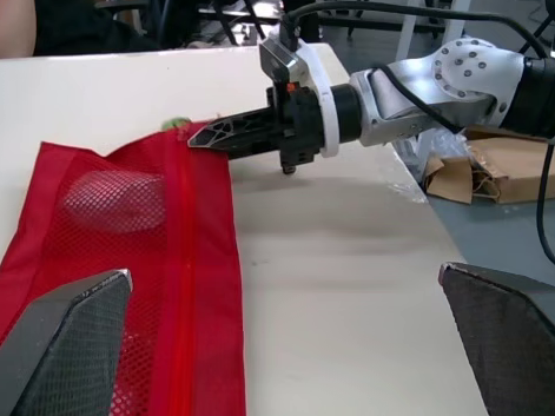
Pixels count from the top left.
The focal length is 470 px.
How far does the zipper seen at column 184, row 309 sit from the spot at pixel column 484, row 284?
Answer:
Approximately 21.8 centimeters.
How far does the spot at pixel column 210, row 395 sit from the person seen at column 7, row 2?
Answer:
Approximately 89.0 centimeters.
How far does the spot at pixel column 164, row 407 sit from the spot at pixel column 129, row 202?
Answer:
Approximately 16.3 centimeters.
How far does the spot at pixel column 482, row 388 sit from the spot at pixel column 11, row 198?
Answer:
Approximately 38.6 centimeters.
